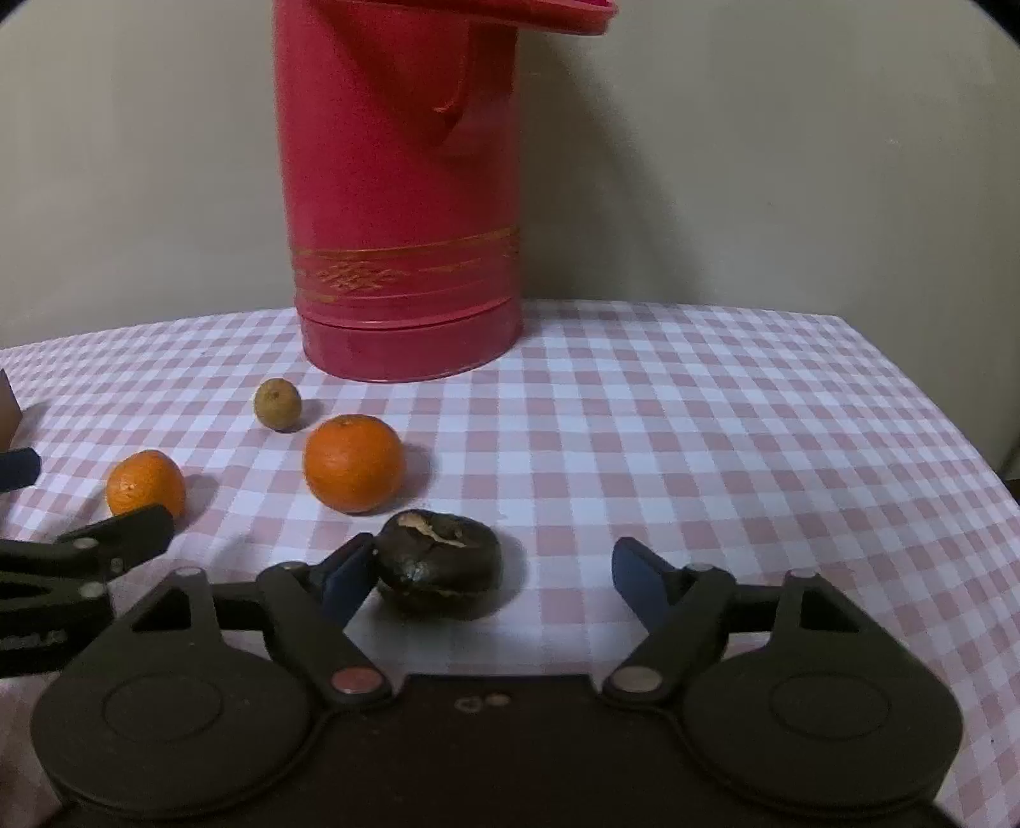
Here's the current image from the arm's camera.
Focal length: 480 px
To set a cup at the far left of the pair in the image, next to which object should it go, the brownish fruit near (278, 400) or the dark brown fruit near (437, 564)?
Answer:
the brownish fruit
Would nudging the camera rightward bring the brownish fruit near (278, 400) closer to the middle of the view?
Answer:
no
If a lamp at the camera lit two equally pale objects, which would get less light, the brownish fruit near (278, 400) or the dark brown fruit near (437, 564)?
Answer:
the brownish fruit
